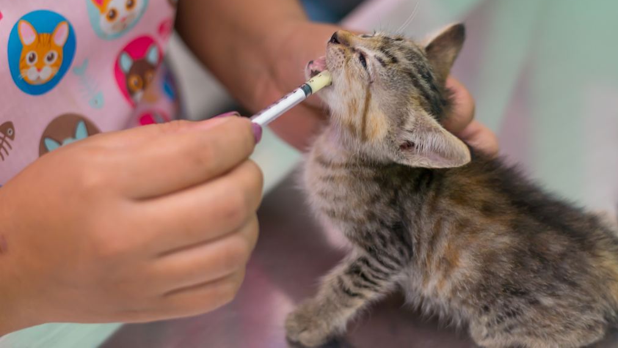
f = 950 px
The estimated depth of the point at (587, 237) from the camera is 42.5 cm.
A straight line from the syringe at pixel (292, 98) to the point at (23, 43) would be 12.8 cm long.
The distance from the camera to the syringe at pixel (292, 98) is 39.0 cm.
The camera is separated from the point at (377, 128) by 43.4 cm.
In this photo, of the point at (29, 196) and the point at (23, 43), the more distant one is the point at (23, 43).
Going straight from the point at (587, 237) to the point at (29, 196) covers 23.6 cm.
